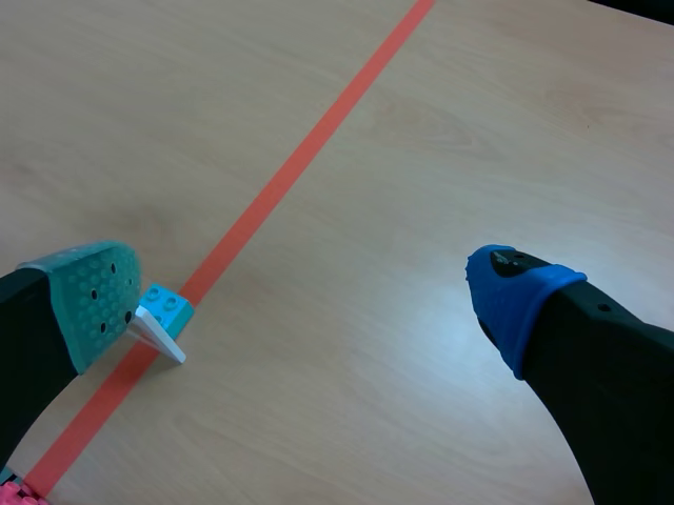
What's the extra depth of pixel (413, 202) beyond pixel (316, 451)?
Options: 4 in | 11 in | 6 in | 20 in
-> 4 in
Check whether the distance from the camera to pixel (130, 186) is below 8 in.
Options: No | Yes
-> No
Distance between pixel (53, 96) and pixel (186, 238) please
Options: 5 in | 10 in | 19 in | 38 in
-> 10 in
